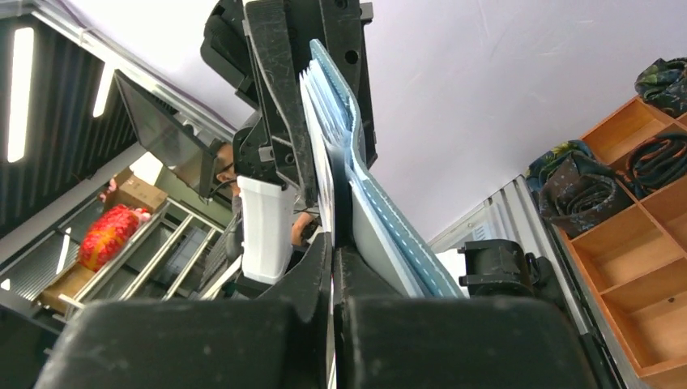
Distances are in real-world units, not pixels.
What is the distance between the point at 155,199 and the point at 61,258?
1.04 m

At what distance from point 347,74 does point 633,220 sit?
411mm

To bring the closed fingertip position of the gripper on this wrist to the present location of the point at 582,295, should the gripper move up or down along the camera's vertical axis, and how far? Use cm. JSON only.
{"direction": "down", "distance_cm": 10.7}

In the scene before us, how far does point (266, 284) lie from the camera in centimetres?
46.2

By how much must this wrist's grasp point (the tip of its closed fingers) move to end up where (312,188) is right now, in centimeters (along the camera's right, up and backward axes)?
(-1.0, 2.3, -2.0)

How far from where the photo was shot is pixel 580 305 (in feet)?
1.44

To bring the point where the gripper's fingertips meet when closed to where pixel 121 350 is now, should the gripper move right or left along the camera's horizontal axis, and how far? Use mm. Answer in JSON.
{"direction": "left", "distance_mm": 16}

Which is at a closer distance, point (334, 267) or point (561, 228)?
point (334, 267)

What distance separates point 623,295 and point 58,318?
418.6cm

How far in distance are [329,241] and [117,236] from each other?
13.328 ft

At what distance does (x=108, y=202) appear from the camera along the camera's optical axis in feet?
12.56

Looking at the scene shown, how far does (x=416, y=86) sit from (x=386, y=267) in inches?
22.17

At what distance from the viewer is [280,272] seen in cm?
46.3

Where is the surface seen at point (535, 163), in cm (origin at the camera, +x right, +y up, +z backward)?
(31.0, 5.6, -55.2)

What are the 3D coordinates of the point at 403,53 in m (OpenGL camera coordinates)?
(0.106, 0.241, -0.578)

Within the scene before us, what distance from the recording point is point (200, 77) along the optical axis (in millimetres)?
664

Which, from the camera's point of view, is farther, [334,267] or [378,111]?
[378,111]

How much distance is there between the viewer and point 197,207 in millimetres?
4246

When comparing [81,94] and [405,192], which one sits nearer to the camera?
[405,192]

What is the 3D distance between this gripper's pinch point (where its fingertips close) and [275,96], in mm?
82

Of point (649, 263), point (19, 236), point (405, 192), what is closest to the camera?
point (649, 263)

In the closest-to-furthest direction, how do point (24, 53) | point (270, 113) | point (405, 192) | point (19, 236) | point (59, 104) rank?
point (270, 113) < point (405, 192) < point (24, 53) < point (59, 104) < point (19, 236)

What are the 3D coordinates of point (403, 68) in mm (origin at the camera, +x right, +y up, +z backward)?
(108, 221, -592)

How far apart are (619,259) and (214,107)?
27.50 inches

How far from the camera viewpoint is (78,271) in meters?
3.33

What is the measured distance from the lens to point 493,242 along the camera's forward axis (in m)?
0.42

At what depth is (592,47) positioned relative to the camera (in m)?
0.53
